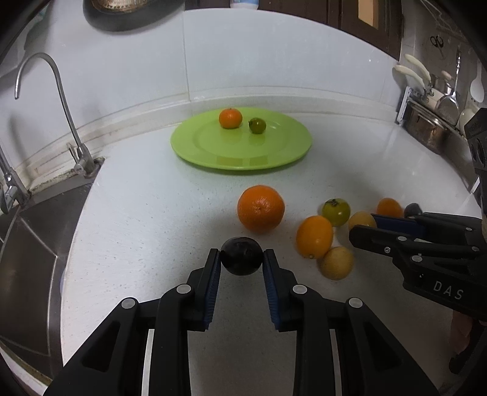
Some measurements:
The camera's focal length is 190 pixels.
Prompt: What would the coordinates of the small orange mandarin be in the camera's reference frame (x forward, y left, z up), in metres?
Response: (0.292, 0.018, 0.150)

